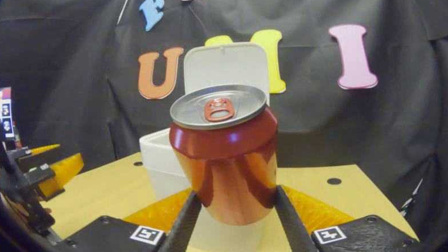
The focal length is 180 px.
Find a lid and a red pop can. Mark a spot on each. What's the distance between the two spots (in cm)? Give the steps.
Lid: at (221, 106), depth ≈ 9.2 cm
Red pop can: at (224, 130), depth ≈ 8.0 cm
Difference across the image ≈ 1.2 cm
Depth difference = 9.2 − 8.0 = 1.2 cm
Distance = √(difference across the image² + depth difference²) = √(1.2² + 1.2²) = 1.7 cm
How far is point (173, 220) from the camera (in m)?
0.082
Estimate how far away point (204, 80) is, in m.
0.390
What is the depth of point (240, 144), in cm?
7.9
